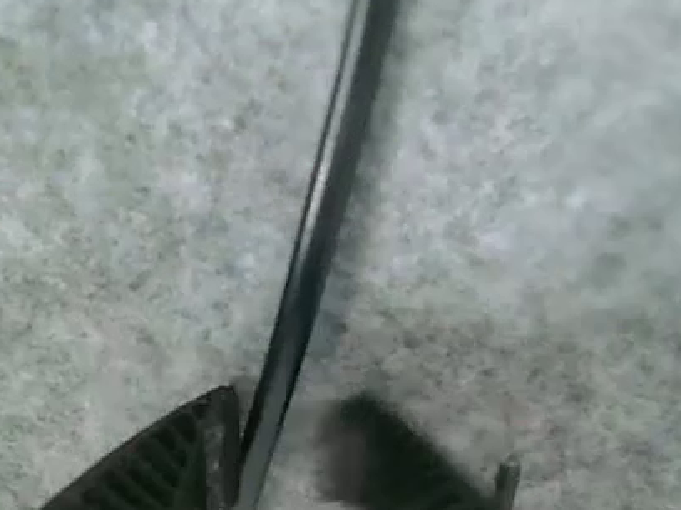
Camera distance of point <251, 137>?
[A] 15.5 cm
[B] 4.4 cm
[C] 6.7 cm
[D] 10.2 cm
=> D
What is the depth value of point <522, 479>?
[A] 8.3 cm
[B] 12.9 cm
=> B
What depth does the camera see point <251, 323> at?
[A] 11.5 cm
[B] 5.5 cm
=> A
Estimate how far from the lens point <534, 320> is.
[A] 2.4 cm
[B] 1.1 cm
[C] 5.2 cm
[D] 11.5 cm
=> D
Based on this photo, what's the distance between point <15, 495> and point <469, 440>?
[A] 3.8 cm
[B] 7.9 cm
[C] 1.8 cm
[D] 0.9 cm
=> B
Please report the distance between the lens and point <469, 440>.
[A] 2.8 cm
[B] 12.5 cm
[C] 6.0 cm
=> B
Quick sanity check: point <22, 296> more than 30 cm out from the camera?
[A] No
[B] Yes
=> A
